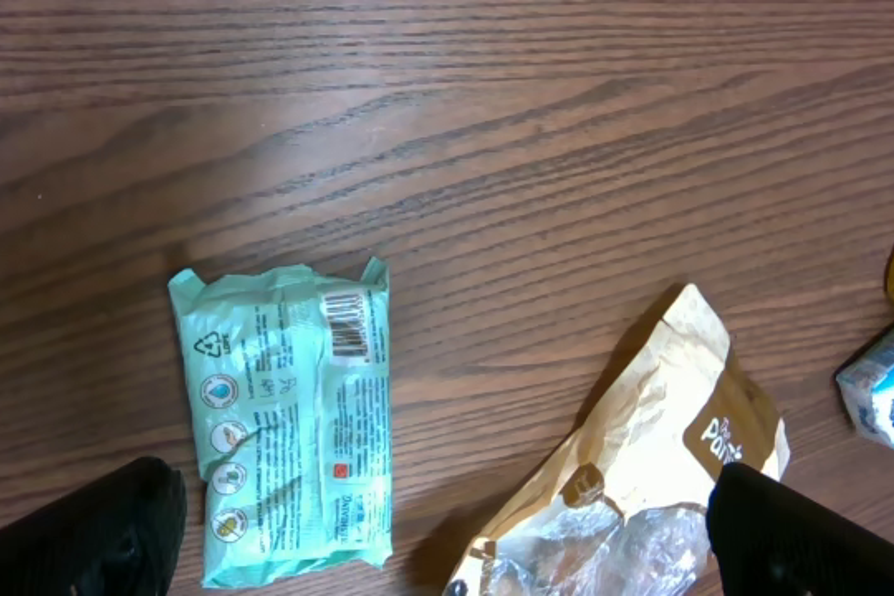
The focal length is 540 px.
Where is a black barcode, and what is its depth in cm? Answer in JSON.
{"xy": [345, 305], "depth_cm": 20.1}
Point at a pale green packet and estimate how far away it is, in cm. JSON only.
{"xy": [283, 330], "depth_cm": 19.3}
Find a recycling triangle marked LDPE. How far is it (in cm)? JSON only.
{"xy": [209, 345], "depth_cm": 18.6}
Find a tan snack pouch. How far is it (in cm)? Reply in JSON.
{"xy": [595, 535], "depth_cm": 26.0}
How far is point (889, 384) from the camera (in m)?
0.309
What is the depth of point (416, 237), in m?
0.224
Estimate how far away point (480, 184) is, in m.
0.227
